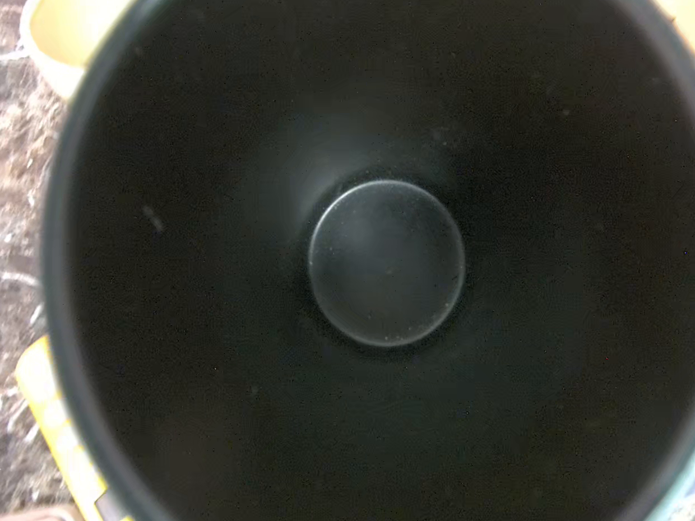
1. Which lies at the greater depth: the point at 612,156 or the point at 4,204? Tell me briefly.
The point at 4,204 is more distant.
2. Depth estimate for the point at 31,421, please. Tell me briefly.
The point at 31,421 sits about 29.9 cm away.
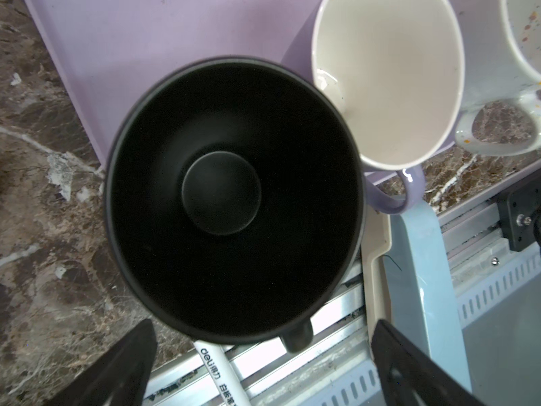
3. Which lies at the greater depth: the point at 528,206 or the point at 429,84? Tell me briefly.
The point at 528,206 is more distant.
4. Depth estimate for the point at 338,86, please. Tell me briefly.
The point at 338,86 sits about 18.1 cm away.
